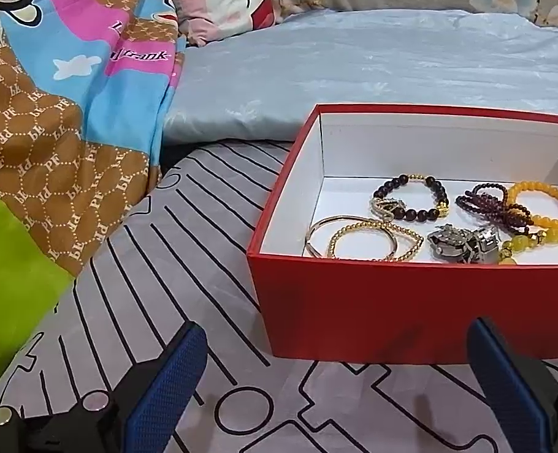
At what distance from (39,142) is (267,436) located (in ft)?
1.066

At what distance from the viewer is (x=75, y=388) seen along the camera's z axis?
16.7cm

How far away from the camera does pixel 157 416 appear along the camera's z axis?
3.16 inches

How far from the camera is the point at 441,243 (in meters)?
0.221

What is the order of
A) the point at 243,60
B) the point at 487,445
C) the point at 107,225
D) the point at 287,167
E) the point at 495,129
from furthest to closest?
the point at 243,60 > the point at 107,225 > the point at 495,129 > the point at 287,167 > the point at 487,445

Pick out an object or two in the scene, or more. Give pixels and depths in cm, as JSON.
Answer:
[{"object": "light blue blanket", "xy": [457, 76], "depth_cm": 42.8}, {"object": "red box", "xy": [481, 304], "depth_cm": 12.8}]

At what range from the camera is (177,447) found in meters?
0.141

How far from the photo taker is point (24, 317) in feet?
0.744

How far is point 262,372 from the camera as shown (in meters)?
0.171

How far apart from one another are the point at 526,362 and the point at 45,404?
21.5 centimetres

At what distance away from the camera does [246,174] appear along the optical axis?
1.088 feet

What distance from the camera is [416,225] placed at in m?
0.247

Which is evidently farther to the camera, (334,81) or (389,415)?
(334,81)

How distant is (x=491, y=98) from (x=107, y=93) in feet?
1.470

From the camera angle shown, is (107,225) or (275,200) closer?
(275,200)

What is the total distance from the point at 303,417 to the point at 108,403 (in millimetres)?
99

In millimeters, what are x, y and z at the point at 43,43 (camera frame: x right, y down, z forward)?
(-300, -217, 359)

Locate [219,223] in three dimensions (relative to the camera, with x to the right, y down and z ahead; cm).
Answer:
(-4.3, -0.2, 27.5)
